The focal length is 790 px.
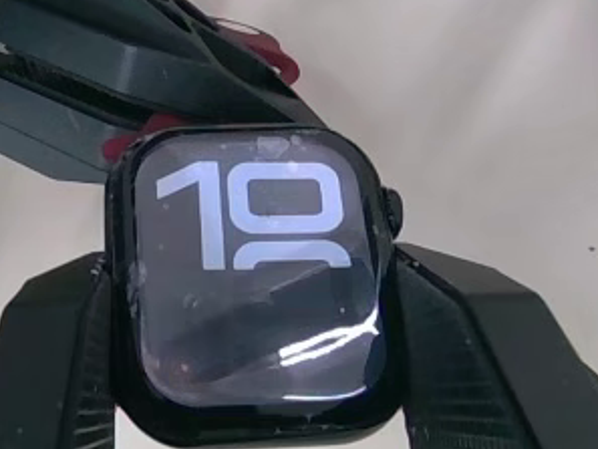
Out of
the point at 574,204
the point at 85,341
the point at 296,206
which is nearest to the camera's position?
the point at 85,341

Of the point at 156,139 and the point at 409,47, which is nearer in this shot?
the point at 156,139

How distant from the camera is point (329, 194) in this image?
0.321 feet

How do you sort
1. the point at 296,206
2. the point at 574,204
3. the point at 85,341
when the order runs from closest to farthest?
the point at 85,341
the point at 296,206
the point at 574,204

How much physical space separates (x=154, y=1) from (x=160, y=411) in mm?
54

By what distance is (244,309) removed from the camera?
0.090m

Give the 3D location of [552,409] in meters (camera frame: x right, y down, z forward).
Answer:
(0.020, 0.015, 0.068)

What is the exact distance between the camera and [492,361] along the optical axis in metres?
0.073

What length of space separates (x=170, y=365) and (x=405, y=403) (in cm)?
2.9

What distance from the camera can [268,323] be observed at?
0.090 m

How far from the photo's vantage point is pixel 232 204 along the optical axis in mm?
95

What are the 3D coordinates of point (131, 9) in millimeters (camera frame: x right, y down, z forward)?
(-22, -29, 103)

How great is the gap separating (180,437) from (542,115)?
10.2 cm

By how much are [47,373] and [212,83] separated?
0.166 feet

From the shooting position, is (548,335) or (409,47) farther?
(409,47)

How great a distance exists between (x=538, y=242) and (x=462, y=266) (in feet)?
0.217

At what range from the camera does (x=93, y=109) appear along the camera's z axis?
0.109 metres

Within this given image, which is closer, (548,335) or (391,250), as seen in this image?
(548,335)

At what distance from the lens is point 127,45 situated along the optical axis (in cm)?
10.2

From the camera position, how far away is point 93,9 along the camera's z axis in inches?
4.11

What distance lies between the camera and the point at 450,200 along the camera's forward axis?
0.167 meters

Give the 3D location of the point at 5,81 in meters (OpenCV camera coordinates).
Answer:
(-0.044, -0.021, 0.111)

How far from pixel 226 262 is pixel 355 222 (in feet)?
0.054
